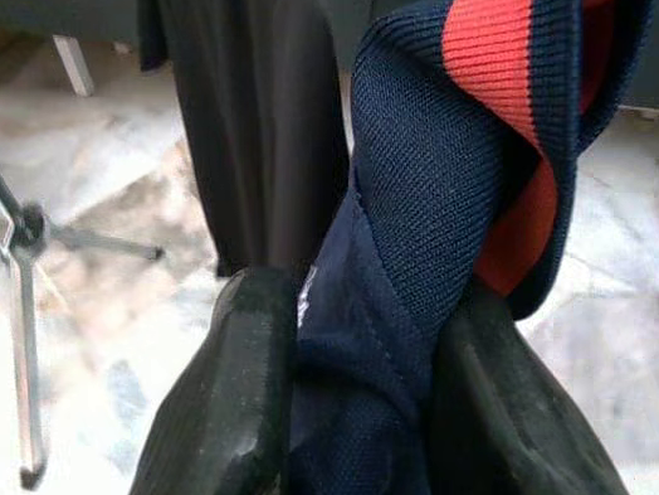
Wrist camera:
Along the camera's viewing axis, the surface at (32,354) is 66.9 centimetres out.
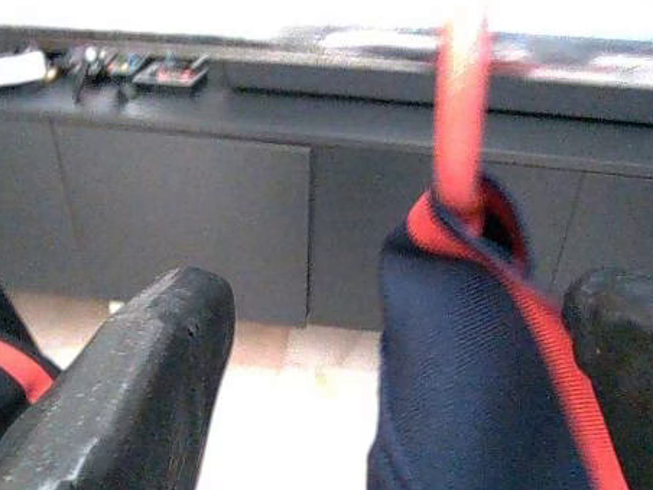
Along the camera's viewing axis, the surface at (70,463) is 5.6 centimetres out.
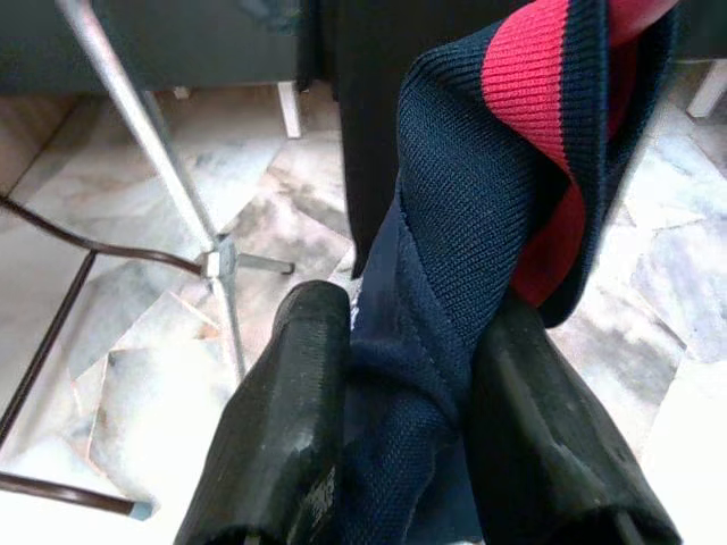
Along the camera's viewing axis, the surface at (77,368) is 85.8 centimetres out.
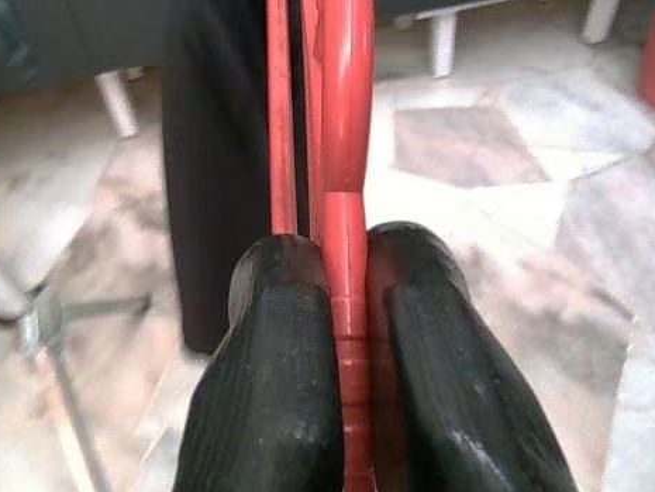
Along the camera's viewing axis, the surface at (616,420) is 79.3 centimetres out.
